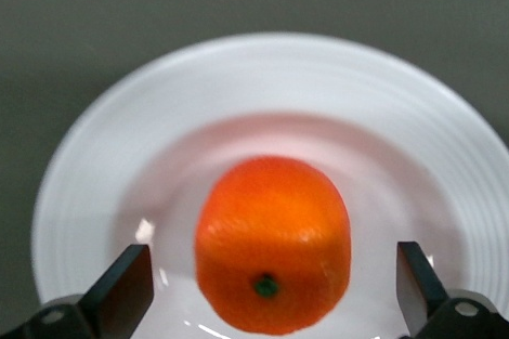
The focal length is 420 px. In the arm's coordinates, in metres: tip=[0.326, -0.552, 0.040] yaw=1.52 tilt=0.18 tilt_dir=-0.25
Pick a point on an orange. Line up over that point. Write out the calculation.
Orange: pixel (273, 243)
Going straight down, the gripper lands at: (275, 270)
Gap right in the image ≈ 0.002 m
Gap up in the image ≈ 0.023 m
Image right, in the arm's axes = (cos(yaw), sin(yaw)) = (cos(1.52), sin(1.52)) = (0.051, 0.999)
Image up, in the arm's axes = (-sin(yaw), cos(yaw)) = (-0.999, 0.051)
Move = gap right * image right + gap up * image up = 0.002 * (0.051, 0.999) + 0.023 * (-0.999, 0.051) = (-0.023, 0.003) m
Goal = tip + move = (0.326, -0.552) + (-0.023, 0.003) = (0.303, -0.549) m
Distance to move = sqrt((-0.023)^2 + 0.003^2) = 0.023 m
Lined up before moving (within 0.02 m)? 0.023 >= 0.02, so no
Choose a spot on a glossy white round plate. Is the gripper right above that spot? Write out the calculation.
Glossy white round plate: pixel (422, 172)
Going straight down, the gripper lands at: (275, 270)
Gap right in the image ≈ 0.060 m
Gap up in the image ≈ 0.031 m
Image right, in the arm's axes = (cos(yaw), sin(yaw)) = (cos(1.52), sin(1.52)) = (0.051, 0.999)
Image up, in the arm's axes = (-sin(yaw), cos(yaw)) = (-0.999, 0.051)
Move = gap right * image right + gap up * image up = 0.060 * (0.051, 0.999) + 0.031 * (-0.999, 0.051) = (-0.028, 0.062) m
Goal = tip + move = (0.326, -0.552) + (-0.028, 0.062) = (0.298, -0.490) m
Distance to move = sqrt((-0.028)^2 + 0.062^2) = 0.068 m
Lined up (within 0.02 m)? 0.068 >= 0.02, so no
